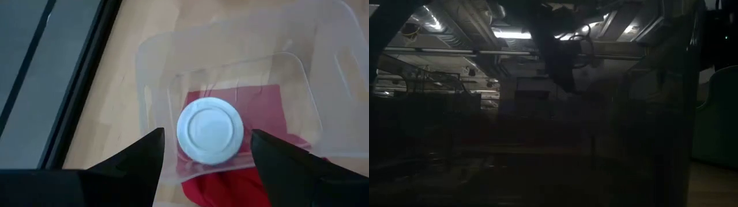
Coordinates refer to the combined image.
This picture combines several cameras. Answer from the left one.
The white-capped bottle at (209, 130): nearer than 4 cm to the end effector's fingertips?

yes

